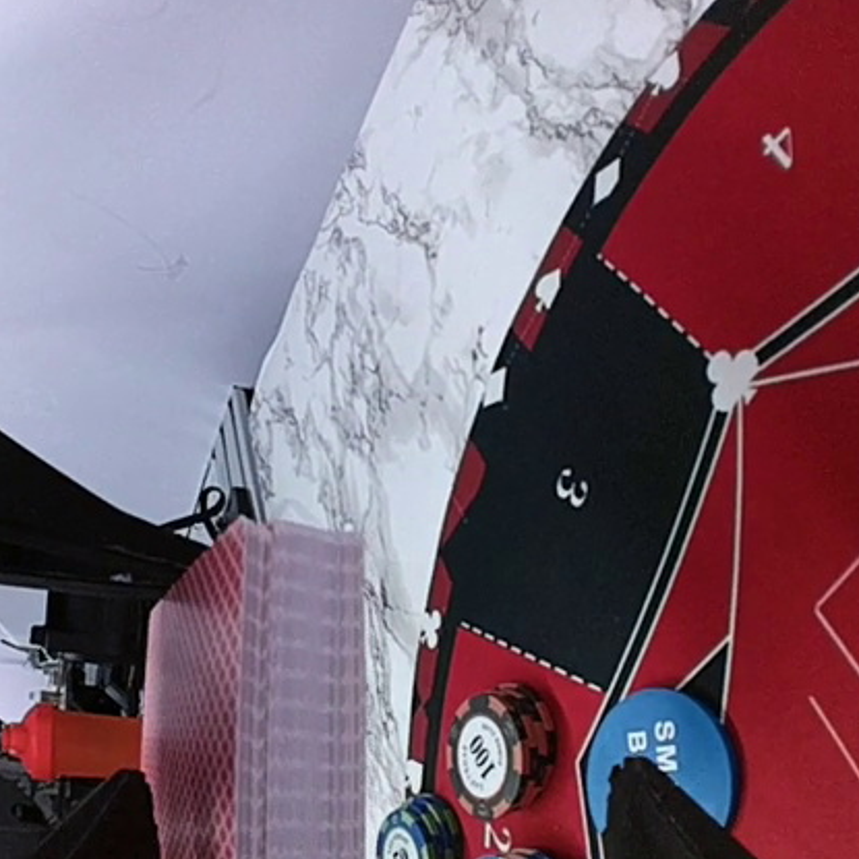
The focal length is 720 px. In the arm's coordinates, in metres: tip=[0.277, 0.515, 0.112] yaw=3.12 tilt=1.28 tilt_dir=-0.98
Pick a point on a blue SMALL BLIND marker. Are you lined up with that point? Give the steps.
Blue SMALL BLIND marker: pixel (667, 729)
Where the gripper would land if lowered straight down: (384, 807)
Error right in the image: about -0.023 m (measured parallel to the ground, though from here the point appears right of the landing spot)
Error up in the image: about 0.011 m
Image right, in the arm's axes = (cos(yaw), sin(yaw)) = (cos(3.12), sin(3.12)) = (-1.000, 0.022)
Image up, in the arm's axes = (-sin(yaw), cos(yaw)) = (-0.022, -1.000)
Move = error right * image right + error up * image up = -0.023 * (-1.000, 0.022) + 0.011 * (-0.022, -1.000) = (0.023, -0.012) m
Target = tip + move = (0.277, 0.515) + (0.023, -0.012) = (0.300, 0.503) m
Distance to move = sqrt(0.023^2 + (-0.012)^2) = 0.026 m
Lined up (within 0.02 m)? 0.026 >= 0.02, so no
